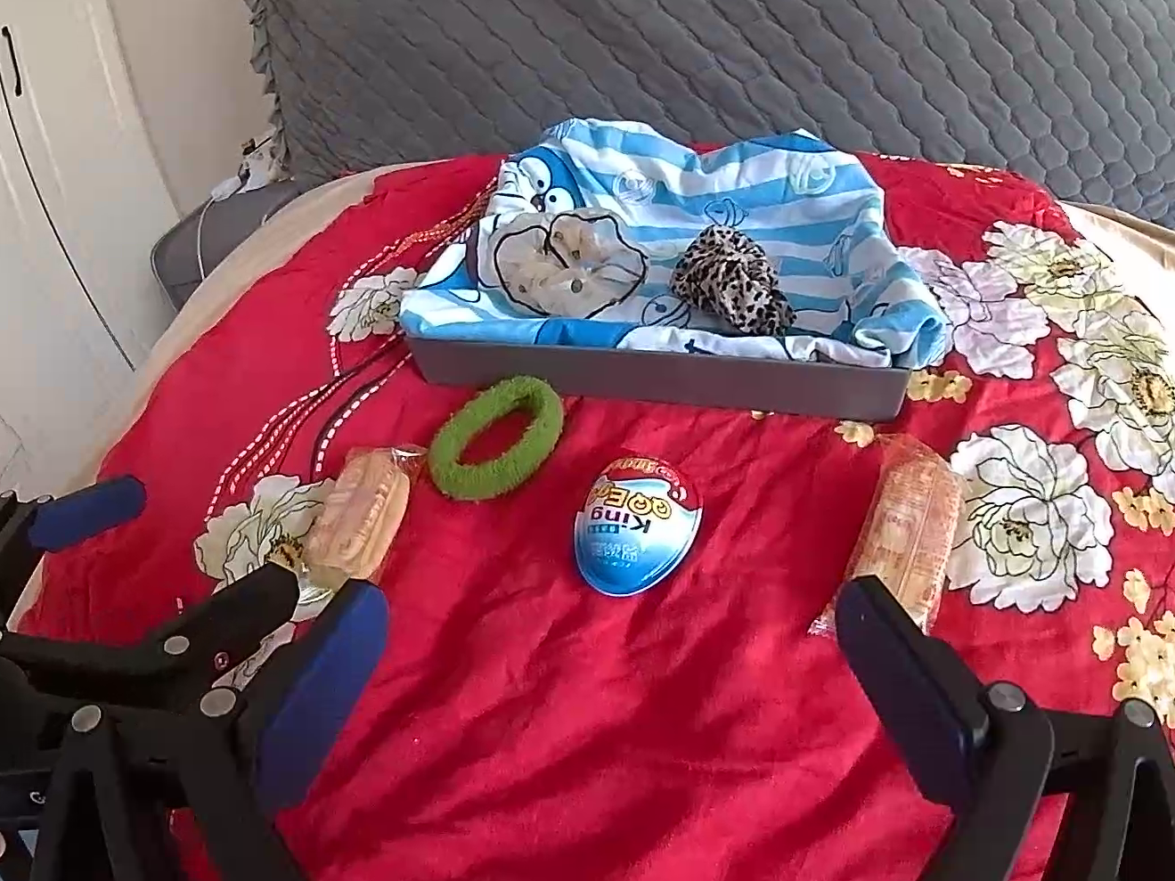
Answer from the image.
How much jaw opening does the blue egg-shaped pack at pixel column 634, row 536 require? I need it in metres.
0.048
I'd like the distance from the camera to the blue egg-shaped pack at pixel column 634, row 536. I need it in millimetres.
216
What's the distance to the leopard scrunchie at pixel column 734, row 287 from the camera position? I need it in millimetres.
307
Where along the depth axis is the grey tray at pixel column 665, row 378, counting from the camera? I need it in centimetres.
29.6
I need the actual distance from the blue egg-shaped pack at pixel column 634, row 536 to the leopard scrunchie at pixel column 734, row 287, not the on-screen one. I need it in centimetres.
16.6
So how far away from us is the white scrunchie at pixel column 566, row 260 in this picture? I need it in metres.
0.373
